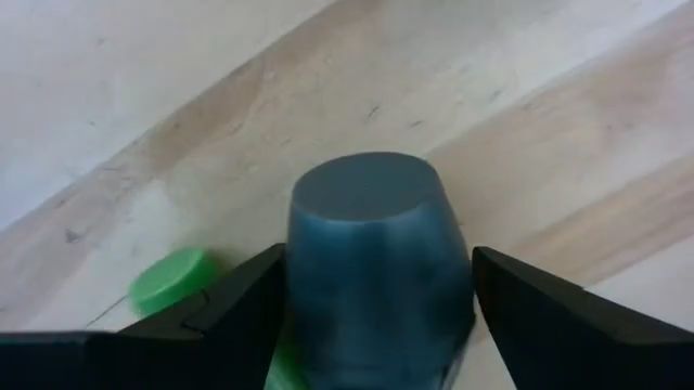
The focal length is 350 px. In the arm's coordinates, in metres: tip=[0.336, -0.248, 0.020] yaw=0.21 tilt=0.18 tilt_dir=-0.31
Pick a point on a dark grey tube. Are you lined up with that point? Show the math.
Dark grey tube: pixel (374, 272)
Where the gripper would land: (382, 258)
Offset right in the image ≈ -0.008 m
Offset up in the image ≈ 0.013 m (measured parallel to the ground, though from here the point appears below the landing spot)
Image right, in the arm's axes = (cos(yaw), sin(yaw)) = (cos(0.21), sin(0.21)) = (0.978, 0.208)
Image up, in the arm's axes = (-sin(yaw), cos(yaw)) = (-0.208, 0.978)
Move = offset right × image right + offset up × image up = -0.008 × (0.978, 0.208) + 0.013 × (-0.208, 0.978) = (-0.011, 0.011) m
New position = tip + move = (0.336, -0.248) + (-0.011, 0.011) = (0.325, -0.237) m
Distance to move = √((-0.011)² + 0.011²) = 0.016 m
Lined up (within 0.02 m)? 0.016 < 0.02, so yes
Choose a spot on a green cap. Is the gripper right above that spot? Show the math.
Green cap: pixel (171, 281)
Where the gripper would land: (382, 258)
Offset right in the image ≈ -0.061 m
Offset up in the image ≈ 0.002 m
Image right, in the arm's axes = (cos(yaw), sin(yaw)) = (cos(0.21), sin(0.21)) = (0.978, 0.208)
Image up, in the arm's axes = (-sin(yaw), cos(yaw)) = (-0.208, 0.978)
Move = offset right × image right + offset up × image up = -0.061 × (0.978, 0.208) + 0.002 × (-0.208, 0.978) = (-0.060, -0.011) m
New position = tip + move = (0.336, -0.248) + (-0.060, -0.011) = (0.276, -0.259) m
Distance to move = √((-0.060)² + (-0.011)²) = 0.061 m
Lined up (within 0.02 m)? 0.061 ≥ 0.02, so no
